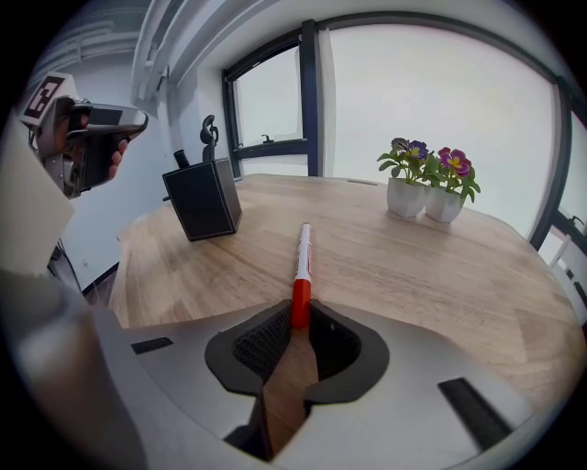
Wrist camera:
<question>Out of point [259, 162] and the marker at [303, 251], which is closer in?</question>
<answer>The marker at [303, 251].</answer>
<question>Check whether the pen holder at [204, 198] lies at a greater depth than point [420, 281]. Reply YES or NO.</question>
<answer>YES.</answer>
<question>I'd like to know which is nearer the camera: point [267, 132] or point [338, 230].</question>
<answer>Point [338, 230].</answer>
